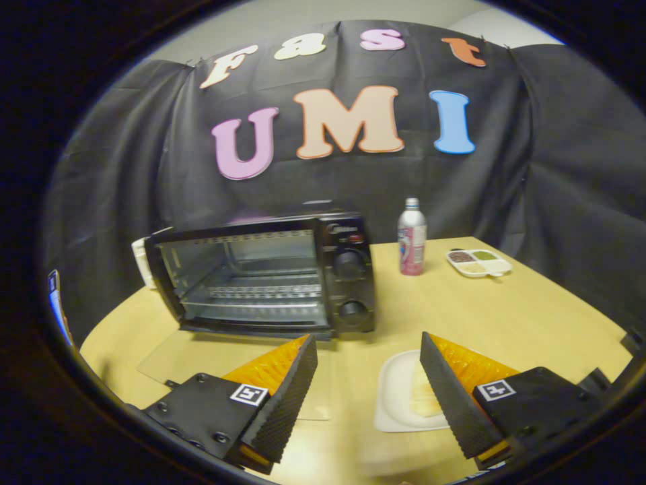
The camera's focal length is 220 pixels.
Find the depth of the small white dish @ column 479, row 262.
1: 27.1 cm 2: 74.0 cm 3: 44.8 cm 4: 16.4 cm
3

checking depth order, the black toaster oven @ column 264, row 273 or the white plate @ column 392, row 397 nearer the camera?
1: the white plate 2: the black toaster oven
1

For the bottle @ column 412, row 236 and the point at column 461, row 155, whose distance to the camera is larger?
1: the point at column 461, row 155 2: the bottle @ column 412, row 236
1

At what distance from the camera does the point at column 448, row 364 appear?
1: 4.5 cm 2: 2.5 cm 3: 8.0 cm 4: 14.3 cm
3

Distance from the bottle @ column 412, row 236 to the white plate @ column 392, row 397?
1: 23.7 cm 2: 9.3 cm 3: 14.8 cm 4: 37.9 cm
4

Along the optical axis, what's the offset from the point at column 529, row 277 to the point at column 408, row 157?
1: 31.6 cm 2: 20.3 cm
1

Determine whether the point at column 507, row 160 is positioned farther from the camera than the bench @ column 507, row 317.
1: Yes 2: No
1

